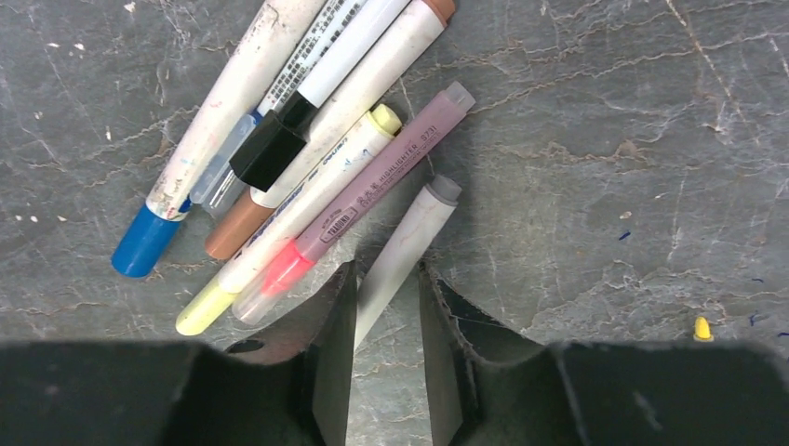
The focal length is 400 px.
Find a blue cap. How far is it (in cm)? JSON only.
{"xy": [140, 248], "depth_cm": 15.2}
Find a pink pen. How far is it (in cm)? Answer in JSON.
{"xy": [442, 115], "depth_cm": 12.7}
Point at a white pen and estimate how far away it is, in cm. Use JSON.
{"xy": [283, 19], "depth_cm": 12.3}
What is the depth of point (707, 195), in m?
0.133
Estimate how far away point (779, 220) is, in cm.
13.2
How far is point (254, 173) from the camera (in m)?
0.131
